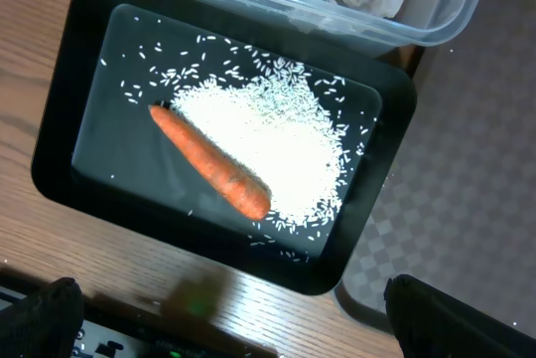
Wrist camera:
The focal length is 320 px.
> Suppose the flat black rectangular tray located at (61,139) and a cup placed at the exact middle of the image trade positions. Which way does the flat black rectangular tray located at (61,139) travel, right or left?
right
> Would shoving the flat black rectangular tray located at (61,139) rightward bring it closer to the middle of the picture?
yes
